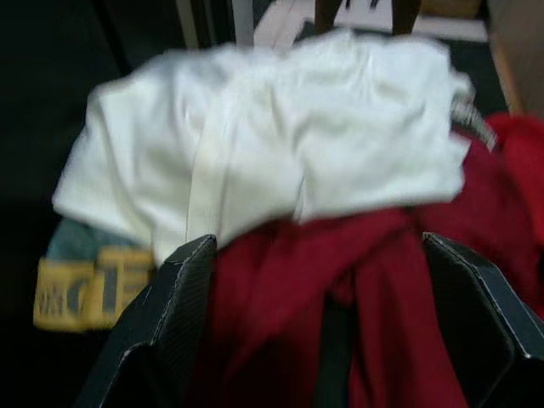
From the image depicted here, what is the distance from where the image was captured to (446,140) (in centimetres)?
17.0

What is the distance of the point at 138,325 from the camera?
0.231 feet

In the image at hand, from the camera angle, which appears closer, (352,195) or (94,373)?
(94,373)

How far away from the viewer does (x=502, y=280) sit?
7.8cm

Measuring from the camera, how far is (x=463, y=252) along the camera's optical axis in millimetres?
92

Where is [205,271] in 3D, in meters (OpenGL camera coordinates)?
(-0.020, -0.019, -0.100)

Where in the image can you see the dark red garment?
(374, 280)

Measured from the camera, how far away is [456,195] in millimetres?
169

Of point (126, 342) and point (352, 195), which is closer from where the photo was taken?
point (126, 342)

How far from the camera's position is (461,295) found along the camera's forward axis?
3.36 inches

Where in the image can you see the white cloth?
(280, 152)

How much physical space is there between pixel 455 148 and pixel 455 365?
0.116m

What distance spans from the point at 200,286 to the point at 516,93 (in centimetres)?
121.9

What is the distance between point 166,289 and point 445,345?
7.2cm

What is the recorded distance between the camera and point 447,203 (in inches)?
6.70

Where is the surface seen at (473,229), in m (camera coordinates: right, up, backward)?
(0.090, -0.011, -0.156)

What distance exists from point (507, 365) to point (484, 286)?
0.017 metres

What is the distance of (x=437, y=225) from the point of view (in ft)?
0.542
